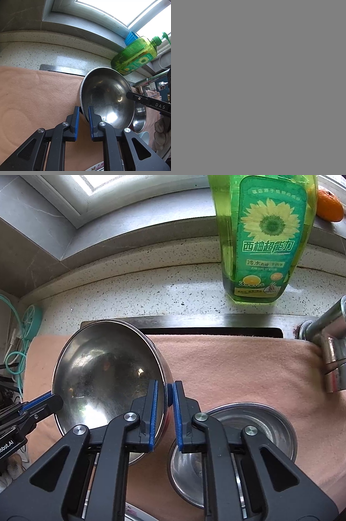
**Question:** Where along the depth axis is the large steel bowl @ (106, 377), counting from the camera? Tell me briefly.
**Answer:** The camera is 16.8 centimeters from the large steel bowl @ (106, 377).

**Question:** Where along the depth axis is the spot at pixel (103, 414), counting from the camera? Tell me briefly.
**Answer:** The camera is 15.9 centimeters from the spot at pixel (103, 414).

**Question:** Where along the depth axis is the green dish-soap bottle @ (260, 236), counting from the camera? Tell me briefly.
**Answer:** The camera is 9.4 centimeters from the green dish-soap bottle @ (260, 236).

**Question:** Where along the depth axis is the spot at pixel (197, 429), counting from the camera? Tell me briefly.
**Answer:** The camera is 7.5 centimeters from the spot at pixel (197, 429).

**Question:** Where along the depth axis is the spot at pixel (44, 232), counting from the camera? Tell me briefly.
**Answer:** The camera is 18.7 centimeters from the spot at pixel (44, 232).

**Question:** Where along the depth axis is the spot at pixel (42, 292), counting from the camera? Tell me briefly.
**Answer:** The camera is 34.3 centimeters from the spot at pixel (42, 292).

